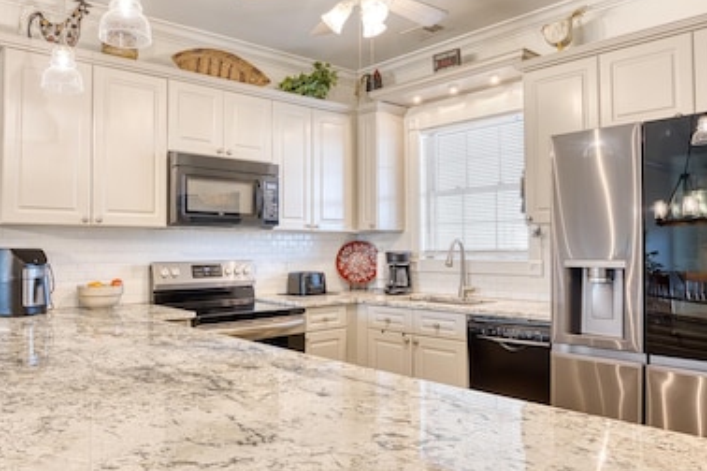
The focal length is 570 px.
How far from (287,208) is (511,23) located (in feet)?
6.21

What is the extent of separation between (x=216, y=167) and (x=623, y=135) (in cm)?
221

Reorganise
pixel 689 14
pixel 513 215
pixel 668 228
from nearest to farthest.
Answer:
pixel 668 228 < pixel 689 14 < pixel 513 215

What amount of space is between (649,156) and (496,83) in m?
1.72

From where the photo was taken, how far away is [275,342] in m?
3.48

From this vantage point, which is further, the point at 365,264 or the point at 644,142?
the point at 365,264

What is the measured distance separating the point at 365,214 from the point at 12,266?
94.7 inches

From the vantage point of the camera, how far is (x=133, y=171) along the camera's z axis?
3.19 meters

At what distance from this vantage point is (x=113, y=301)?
3.15m

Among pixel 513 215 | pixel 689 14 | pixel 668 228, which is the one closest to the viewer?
pixel 668 228

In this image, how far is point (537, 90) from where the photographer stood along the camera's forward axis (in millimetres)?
3298

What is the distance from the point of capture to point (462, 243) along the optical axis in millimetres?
4076

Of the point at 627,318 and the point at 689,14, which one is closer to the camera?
the point at 627,318

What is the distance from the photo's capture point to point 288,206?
3.93 metres

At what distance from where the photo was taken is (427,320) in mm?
3434

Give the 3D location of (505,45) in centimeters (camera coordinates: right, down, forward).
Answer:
(99, -124, 385)

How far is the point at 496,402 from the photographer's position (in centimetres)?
120

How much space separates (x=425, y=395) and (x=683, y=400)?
1.44m

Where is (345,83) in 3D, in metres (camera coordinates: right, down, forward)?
(-0.08, -1.25, 4.75)

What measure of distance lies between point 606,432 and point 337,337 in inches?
112

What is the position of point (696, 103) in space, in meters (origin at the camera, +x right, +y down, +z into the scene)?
(1.58, -0.61, 2.77)

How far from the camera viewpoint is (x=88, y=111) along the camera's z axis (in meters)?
3.02
